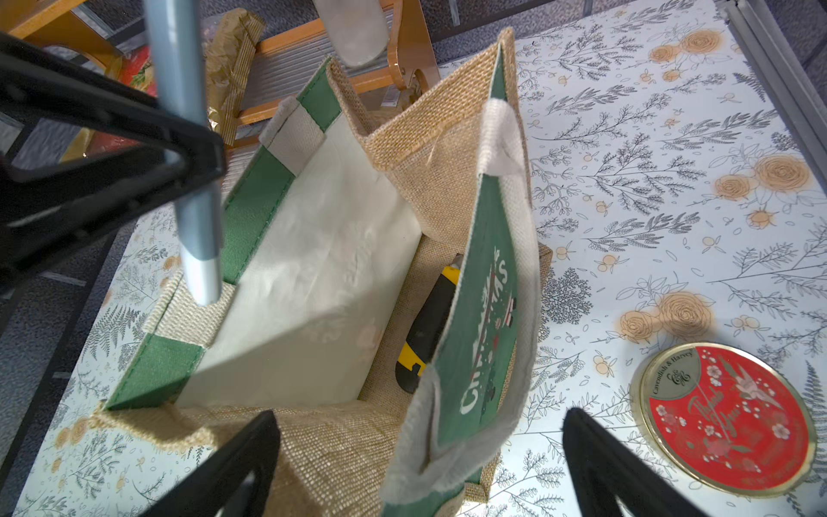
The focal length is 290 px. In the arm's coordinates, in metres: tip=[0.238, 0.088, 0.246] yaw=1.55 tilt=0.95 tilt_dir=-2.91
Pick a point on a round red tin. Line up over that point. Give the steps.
Round red tin: at (722, 413)
Going straight down, the gripper lands at: (419, 426)
Offset right in the image ≈ 0.174 m
Offset up in the image ≈ 0.003 m
Image right, in the arm's axes = (cos(yaw), sin(yaw)) = (cos(1.55), sin(1.55)) = (0.021, 1.000)
Image up, in the arm's axes = (-sin(yaw), cos(yaw)) = (-1.000, 0.021)
Move = offset right × image right + offset up × image up = 0.174 × (0.021, 1.000) + 0.003 × (-1.000, 0.021) = (0.001, 0.174) m
Goal = tip + move = (0.238, 0.088) + (0.001, 0.174) = (0.239, 0.262) m
Distance to move = √(0.001² + 0.174²) = 0.174 m
Lined up to begin with (within 0.02 m)? 0.174 ≥ 0.02, so no
